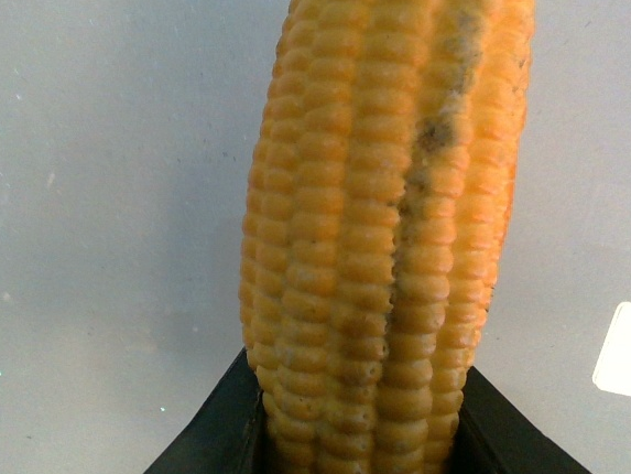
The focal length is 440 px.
(1) Check whether the distance from the camera to the spot at pixel (309,61) is below 3in.
Solution: yes
(2) How far apart are the spot at pixel (595,315) and the spot at pixel (309,61) in real space, point to point (inches)? No need to be exact. Answer in a sentence.
Solution: That's roughly 5in.
(3) distance camera the corn at (385,183)
(in inches) No need to be exact. Tell me briefly.
Solution: Somewhere near 2in.
(4) distance from the spot at pixel (623,440) to the corn at (385,183) (inches)? No need to be exact. Tell me briefly.
Solution: Approximately 6in.
(5) Of the spot at pixel (360,368) and the spot at pixel (14,426), which sits deeper in the scene? Answer in a sentence.
Solution: The spot at pixel (14,426) is more distant.
(6) Does the spot at pixel (595,101) appear deeper in the image than the spot at pixel (300,389)?
Solution: yes
